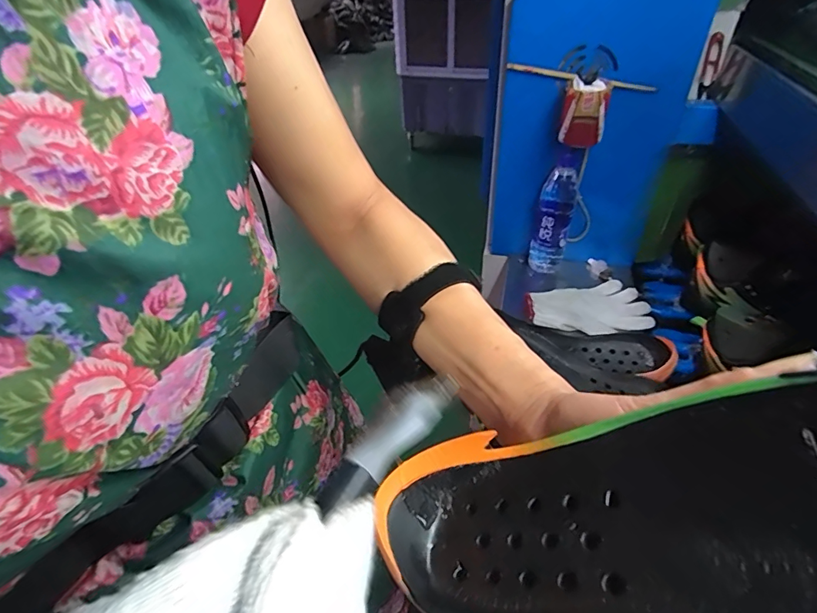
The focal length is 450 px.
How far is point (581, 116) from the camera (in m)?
0.666
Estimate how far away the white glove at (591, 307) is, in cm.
79.7
